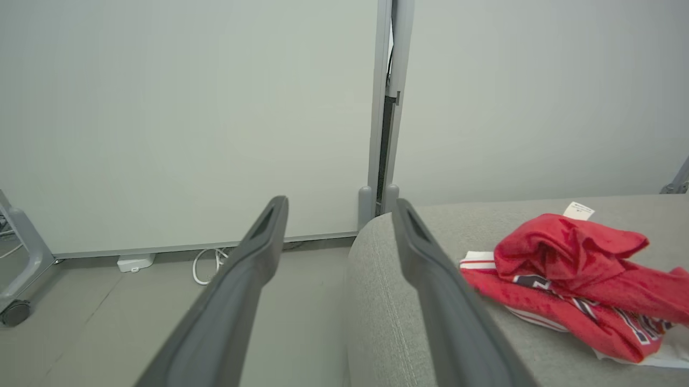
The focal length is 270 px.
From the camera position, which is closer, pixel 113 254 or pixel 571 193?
pixel 113 254

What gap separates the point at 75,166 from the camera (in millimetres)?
610

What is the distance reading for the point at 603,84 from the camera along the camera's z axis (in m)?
0.655

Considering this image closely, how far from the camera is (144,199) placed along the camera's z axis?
67.7cm

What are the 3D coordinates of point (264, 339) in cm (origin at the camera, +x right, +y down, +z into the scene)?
(-18.0, 34.3, 60.8)

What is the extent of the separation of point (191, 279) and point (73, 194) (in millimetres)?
369

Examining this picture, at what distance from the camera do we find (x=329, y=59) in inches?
22.47

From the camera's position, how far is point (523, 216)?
0.424 metres

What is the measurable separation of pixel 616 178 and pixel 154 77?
1357mm

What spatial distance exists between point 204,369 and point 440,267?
0.061 metres

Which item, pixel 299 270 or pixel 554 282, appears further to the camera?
pixel 299 270

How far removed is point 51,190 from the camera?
2.068ft

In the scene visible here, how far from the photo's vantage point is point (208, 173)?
0.665 m

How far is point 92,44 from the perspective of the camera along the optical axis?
1.626 feet

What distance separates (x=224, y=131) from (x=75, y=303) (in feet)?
2.050

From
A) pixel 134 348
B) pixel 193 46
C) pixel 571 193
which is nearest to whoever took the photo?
pixel 193 46

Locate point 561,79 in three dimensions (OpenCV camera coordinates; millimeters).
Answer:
(557, -291, 640)
